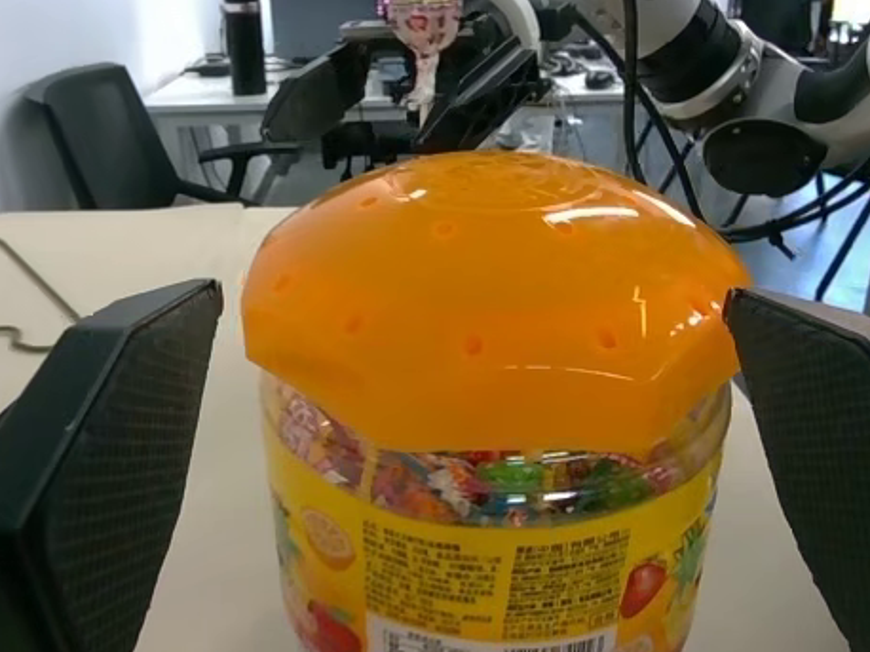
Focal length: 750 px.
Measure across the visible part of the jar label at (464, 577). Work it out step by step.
Real span ~ 11.2 cm
Opposite edges: (279, 561), (696, 597)
Span in the image = sqrt((696 - 279)**2 + (597 - 561)**2) = 419 px
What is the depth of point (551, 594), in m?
0.17
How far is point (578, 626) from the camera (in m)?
0.17
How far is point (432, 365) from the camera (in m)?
0.14
